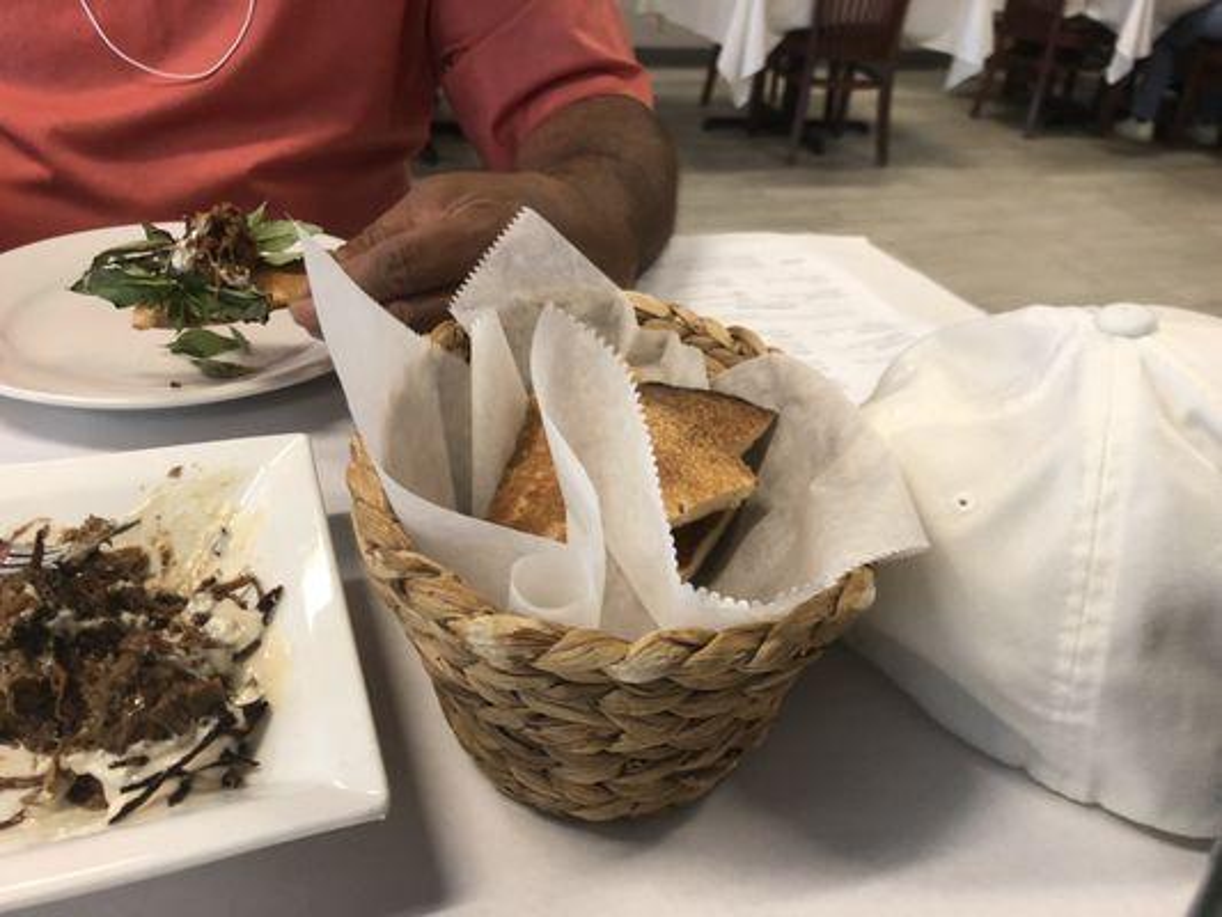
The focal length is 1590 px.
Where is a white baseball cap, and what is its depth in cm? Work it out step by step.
Position in the image: (1067, 549)
Edge pixels: (1030, 310), (1103, 805)
Apparent size = sqrt((1103 - 1030)^2 + (805 - 310)^2) = 500 px
Real size: about 15.9 cm
Distance = focal length * real size / apparent size = 1590 * 15.9 / 500 = 50.6 cm
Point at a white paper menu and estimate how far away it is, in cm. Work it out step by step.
Position in the image: (787, 301)
Edge pixels: (666, 253), (902, 349)
Apparent size = sqrt((902 - 666)^2 + (349 - 253)^2) = 255 px
Real size: about 13.6 cm
Distance = focal length * real size / apparent size = 1590 * 13.6 / 255 = 84.8 cm
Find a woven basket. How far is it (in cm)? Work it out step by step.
Position in the image: (597, 677)
Edge pixels: (381, 599), (776, 709)
Apparent size = sqrt((776 - 381)^2 + (709 - 599)^2) = 410 px
Real size: about 12.0 cm
Distance = focal length * real size / apparent size = 1590 * 12.0 / 410 = 46.5 cm
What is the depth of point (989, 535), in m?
0.51
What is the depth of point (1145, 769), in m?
0.51
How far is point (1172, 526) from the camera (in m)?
0.48
